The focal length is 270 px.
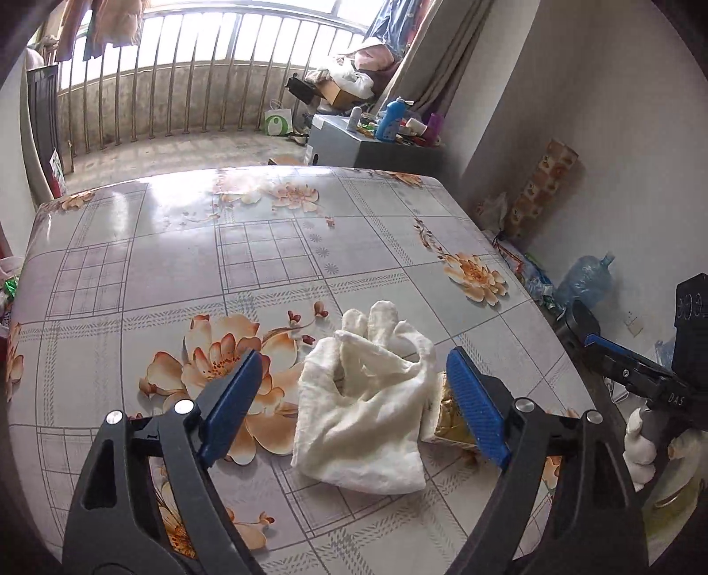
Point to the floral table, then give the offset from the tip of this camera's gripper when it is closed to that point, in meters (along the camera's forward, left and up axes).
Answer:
(266, 248), offset (0.141, 0.094, 0.069)

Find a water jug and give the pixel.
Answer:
(584,279)

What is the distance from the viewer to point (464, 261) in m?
0.371

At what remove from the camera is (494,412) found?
0.071m

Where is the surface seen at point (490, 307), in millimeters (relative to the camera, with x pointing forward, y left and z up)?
(316, -171, -33)

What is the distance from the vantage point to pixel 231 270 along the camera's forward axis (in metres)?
0.238

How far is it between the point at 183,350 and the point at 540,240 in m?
1.911

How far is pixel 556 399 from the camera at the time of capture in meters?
0.236

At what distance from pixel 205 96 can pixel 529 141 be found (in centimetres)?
232.4

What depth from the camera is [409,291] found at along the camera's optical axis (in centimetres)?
29.0

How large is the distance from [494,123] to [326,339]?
141.2 cm

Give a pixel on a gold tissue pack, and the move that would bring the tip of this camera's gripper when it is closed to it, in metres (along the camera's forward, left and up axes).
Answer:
(451,420), offset (0.036, -0.068, -0.064)

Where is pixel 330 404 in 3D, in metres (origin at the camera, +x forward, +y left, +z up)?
(0.168, 0.017, -0.082)

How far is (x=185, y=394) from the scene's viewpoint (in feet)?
0.494

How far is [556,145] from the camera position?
3.449ft

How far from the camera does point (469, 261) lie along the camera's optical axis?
37.6 cm

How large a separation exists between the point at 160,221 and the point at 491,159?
5.048 ft

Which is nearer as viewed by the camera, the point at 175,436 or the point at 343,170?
the point at 175,436

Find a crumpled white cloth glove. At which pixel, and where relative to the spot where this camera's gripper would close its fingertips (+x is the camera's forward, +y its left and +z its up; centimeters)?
(362, 412), offset (3.3, -0.4, -5.1)

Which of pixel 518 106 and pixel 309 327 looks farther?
pixel 518 106

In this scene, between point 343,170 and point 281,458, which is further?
point 343,170
